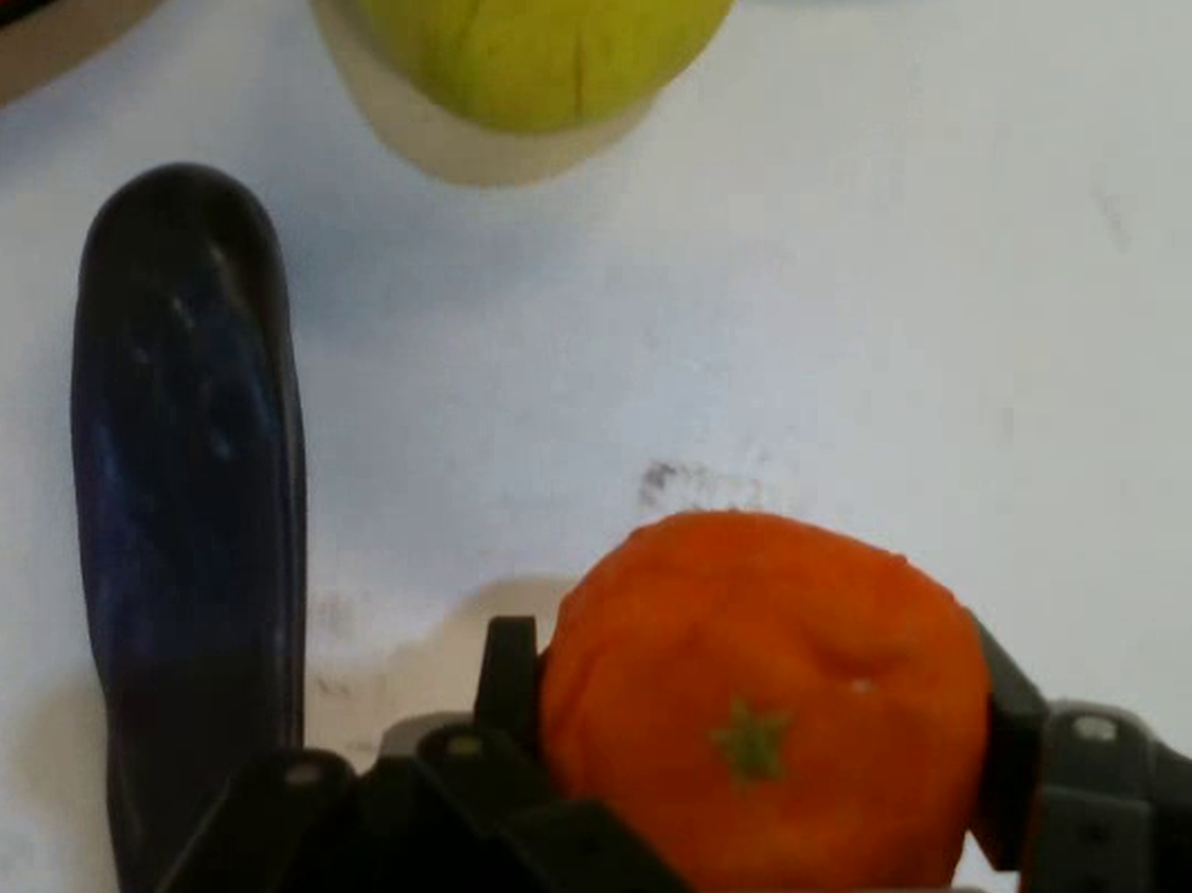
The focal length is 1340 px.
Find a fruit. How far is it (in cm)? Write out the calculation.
Location: (769, 689)
Edges: (542, 702), (985, 702)
Apparent size = 985 - 542 = 443 px
True size ≈ 4.8 cm
Depth = focal length * true size / apparent size = 1340 * 4.8 / 443 = 14.5 cm
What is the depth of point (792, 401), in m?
0.276
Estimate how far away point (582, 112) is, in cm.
24.4
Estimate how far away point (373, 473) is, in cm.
27.2
